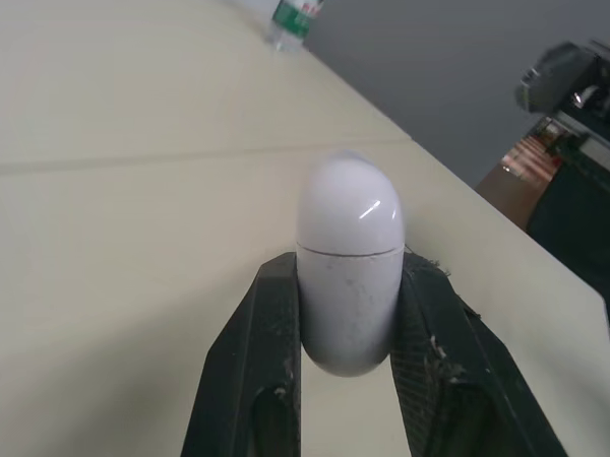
How far into the scene is the white earbud case located at <350, 232>, counting from the camera (inches)? Leave out the unit.
2.8
distance camera point <273, 262>
I need it in inches. Leave out the unit.
3.3
Based on this photo, what's the distance between point <301, 250> and the white earbud case located at <350, 232> (inches)? Leave out the unit.
0.4
Give me the range from the camera to point <423, 419>. I need it in inches. Leave out the unit.
2.6
